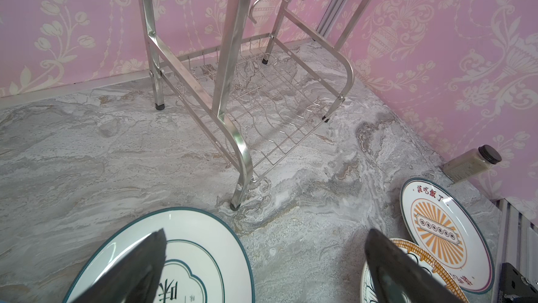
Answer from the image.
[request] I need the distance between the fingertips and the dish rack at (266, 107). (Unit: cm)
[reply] 41
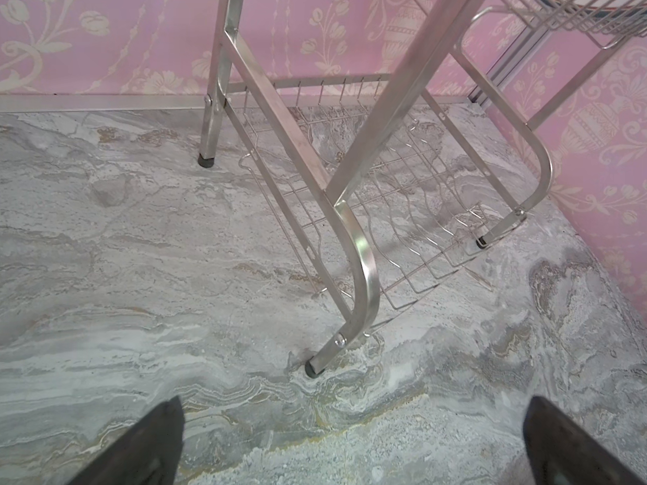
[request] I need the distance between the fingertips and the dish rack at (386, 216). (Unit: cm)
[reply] 37
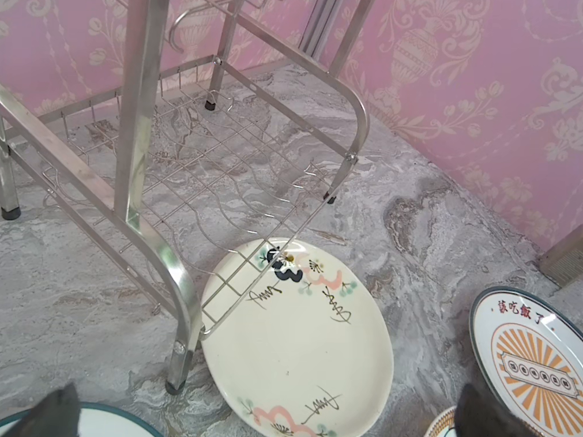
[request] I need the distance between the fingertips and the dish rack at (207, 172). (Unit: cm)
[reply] 43
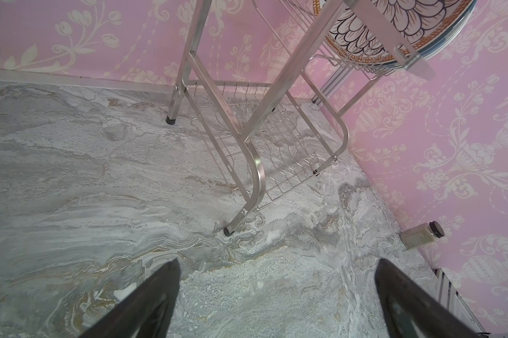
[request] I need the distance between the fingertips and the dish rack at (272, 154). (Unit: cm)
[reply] 43
